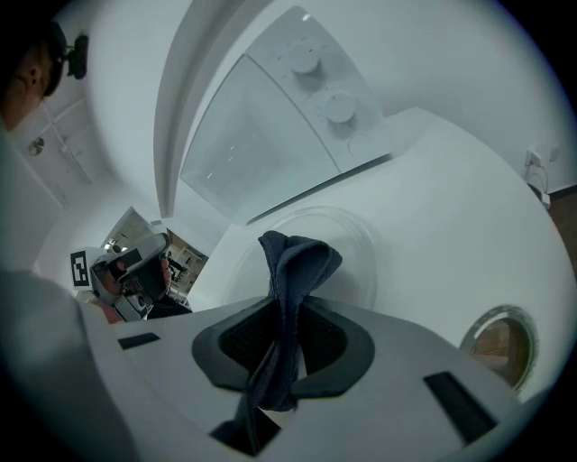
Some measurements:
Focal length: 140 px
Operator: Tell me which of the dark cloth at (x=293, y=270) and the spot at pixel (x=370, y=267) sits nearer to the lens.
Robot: The dark cloth at (x=293, y=270).
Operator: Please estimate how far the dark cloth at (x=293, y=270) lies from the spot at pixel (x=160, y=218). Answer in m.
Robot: They're about 3.07 m apart.
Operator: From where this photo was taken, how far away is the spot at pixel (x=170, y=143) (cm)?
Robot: I'd say 75 cm.
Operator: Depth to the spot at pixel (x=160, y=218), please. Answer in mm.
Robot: About 2023 mm.
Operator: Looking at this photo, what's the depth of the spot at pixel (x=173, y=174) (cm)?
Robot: It's 107 cm away.
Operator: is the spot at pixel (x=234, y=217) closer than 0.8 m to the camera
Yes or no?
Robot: yes
